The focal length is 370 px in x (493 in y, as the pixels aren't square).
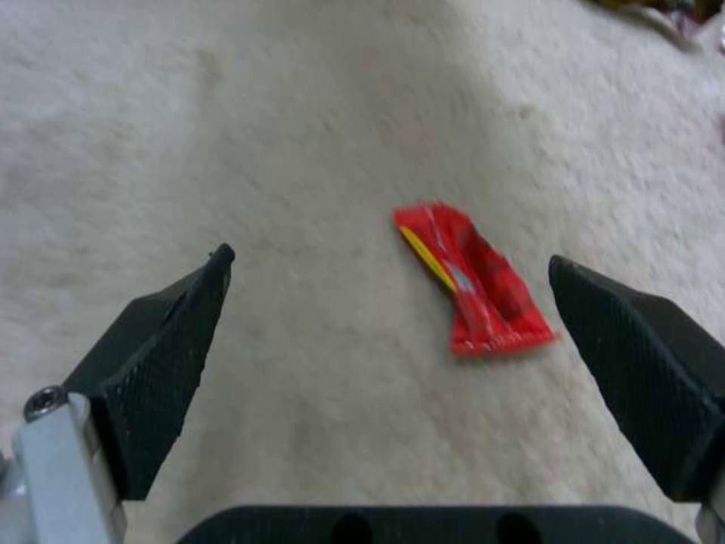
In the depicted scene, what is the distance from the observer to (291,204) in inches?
7.60

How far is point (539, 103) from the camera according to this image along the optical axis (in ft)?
0.923

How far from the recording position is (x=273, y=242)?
7.10 inches

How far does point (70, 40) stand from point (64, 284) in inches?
5.05

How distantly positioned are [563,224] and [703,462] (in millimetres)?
173

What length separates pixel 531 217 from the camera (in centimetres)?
22.4

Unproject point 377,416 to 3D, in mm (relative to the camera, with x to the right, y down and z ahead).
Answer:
(5, 47, 153)

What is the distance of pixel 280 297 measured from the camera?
168 millimetres

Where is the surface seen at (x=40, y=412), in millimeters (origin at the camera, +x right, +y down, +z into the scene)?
(-58, 20, 65)

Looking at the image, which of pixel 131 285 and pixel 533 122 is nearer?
pixel 131 285

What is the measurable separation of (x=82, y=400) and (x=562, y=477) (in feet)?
0.559

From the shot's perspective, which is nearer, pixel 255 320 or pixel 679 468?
pixel 679 468

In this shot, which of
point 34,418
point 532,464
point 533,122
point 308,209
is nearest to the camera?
point 34,418

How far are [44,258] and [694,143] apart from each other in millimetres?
437

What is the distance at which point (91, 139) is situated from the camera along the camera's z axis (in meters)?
0.185

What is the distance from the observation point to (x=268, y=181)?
19.7 cm

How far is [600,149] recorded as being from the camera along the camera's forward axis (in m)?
0.270

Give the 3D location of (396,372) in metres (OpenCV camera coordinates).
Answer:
(0.014, 0.035, 0.163)

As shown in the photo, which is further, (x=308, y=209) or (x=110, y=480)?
(x=308, y=209)

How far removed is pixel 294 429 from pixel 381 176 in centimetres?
11.8

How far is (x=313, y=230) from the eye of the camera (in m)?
0.188

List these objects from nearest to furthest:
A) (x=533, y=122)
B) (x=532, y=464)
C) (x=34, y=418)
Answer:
(x=34, y=418), (x=532, y=464), (x=533, y=122)

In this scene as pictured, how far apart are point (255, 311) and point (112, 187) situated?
86mm
